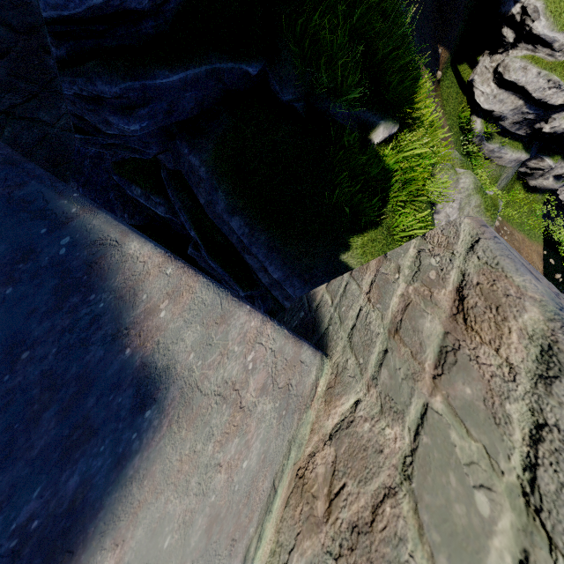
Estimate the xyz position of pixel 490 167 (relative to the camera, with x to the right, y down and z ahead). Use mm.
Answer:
(12033, -6589, 16281)

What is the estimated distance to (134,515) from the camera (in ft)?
2.35

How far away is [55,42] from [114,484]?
549 centimetres

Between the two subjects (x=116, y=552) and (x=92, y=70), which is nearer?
(x=116, y=552)

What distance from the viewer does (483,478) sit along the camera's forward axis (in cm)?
50

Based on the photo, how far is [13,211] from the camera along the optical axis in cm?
80

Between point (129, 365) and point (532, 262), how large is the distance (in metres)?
24.3

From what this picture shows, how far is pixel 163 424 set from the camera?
0.80m

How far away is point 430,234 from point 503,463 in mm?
783

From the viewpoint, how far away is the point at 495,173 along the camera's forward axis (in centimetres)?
1659

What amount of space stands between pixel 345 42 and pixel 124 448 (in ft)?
20.8

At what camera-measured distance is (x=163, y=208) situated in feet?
29.3

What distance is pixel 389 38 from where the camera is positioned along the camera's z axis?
5.03 metres

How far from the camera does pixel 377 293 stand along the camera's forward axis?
1.14m

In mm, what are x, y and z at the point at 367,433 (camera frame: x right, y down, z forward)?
(233, 413, 771)

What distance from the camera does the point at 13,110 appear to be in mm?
1173

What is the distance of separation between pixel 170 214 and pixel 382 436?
9413mm

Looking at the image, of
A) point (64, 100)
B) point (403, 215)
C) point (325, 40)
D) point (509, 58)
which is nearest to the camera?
point (64, 100)

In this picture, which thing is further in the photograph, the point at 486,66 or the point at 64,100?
the point at 486,66

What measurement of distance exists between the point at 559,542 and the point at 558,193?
32.1m

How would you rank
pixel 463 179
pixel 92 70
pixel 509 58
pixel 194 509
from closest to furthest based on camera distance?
pixel 194 509 → pixel 92 70 → pixel 463 179 → pixel 509 58

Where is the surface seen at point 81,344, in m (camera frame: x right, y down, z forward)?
(-0.55, 0.17, 0.78)

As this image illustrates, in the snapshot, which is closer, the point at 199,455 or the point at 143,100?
the point at 199,455
